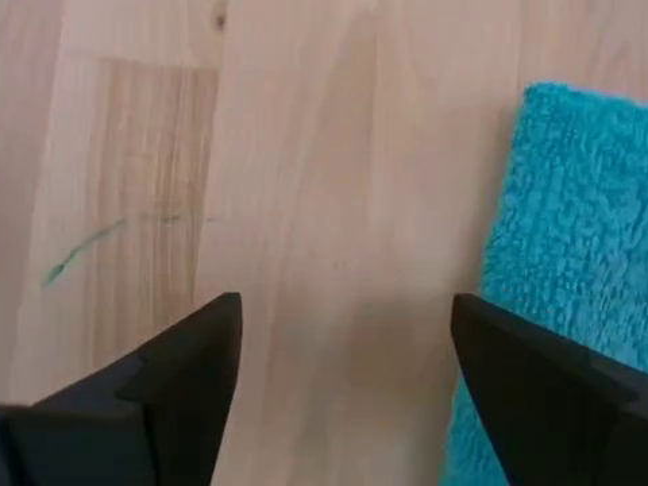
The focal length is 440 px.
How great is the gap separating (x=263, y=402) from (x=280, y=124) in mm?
81

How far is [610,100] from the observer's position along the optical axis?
0.434 ft

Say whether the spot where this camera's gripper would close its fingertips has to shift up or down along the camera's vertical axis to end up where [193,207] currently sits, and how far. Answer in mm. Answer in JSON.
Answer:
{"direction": "up", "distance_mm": 29}

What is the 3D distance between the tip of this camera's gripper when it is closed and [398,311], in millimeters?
26

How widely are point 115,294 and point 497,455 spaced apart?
0.103 metres

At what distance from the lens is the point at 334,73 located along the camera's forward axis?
5.33 inches

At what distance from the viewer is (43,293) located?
119mm

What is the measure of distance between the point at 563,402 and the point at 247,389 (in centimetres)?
8.2

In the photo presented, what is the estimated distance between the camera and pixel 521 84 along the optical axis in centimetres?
14.3

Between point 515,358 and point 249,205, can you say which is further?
point 249,205

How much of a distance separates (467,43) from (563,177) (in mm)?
52

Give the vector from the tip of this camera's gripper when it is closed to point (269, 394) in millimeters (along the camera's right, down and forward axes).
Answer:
(-22, 25, 14)

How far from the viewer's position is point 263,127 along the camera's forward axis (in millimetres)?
131

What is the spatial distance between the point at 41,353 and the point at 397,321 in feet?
0.330

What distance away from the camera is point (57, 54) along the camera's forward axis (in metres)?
0.125

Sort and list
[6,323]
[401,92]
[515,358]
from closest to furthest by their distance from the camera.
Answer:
1. [515,358]
2. [6,323]
3. [401,92]

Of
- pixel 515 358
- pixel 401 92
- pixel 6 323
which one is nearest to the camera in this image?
pixel 515 358

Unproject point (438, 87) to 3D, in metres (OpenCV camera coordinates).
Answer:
(0.036, -0.049, 0.139)

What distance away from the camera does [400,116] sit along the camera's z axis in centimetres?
13.7

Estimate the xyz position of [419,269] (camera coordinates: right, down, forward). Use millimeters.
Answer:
(28, 8, 133)

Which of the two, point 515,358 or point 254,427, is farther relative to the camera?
point 254,427

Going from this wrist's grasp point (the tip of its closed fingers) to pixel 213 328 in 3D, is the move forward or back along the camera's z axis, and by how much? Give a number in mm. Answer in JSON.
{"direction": "back", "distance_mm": 23}

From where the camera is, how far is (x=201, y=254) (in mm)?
125

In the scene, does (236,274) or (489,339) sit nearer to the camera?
(489,339)

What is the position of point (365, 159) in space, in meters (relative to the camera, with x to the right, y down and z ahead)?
(0.012, -0.025, 0.134)

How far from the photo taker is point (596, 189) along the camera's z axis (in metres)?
0.131

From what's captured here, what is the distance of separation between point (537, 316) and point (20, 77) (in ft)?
0.536
